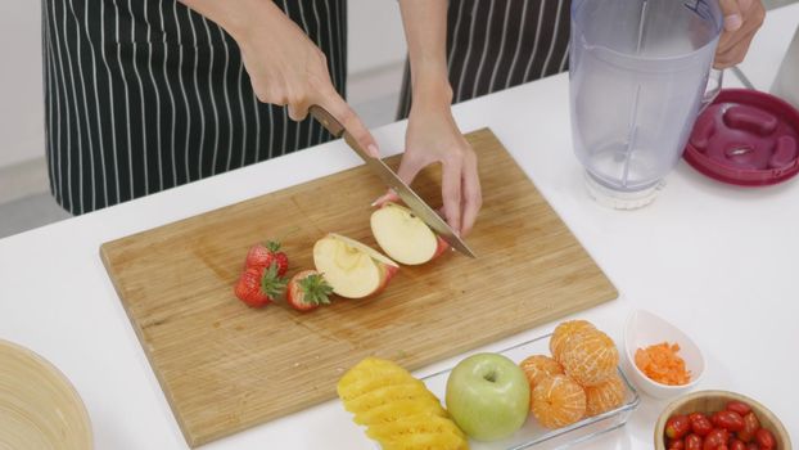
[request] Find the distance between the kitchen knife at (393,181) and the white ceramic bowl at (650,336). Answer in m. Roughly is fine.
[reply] 0.3
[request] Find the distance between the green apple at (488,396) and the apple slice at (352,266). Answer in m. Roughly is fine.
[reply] 0.2
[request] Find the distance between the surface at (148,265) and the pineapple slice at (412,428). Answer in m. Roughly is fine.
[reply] 0.4
